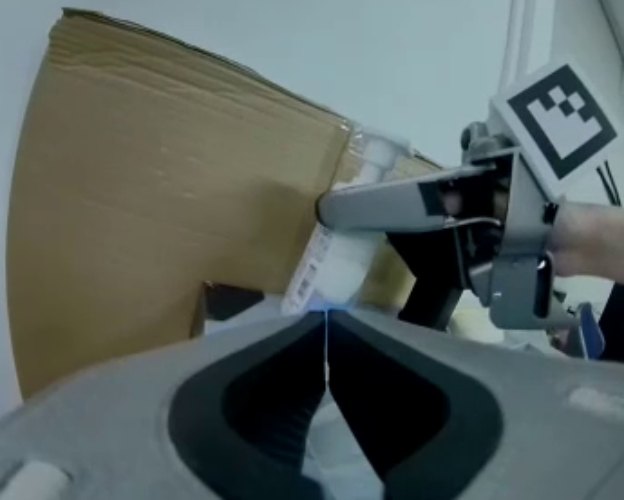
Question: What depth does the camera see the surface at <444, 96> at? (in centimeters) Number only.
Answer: 32.5

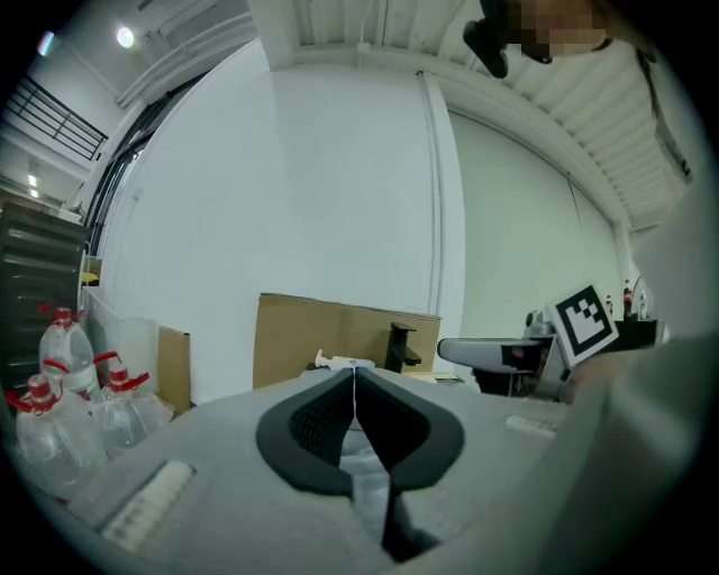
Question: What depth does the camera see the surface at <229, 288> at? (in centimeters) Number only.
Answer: 55.2

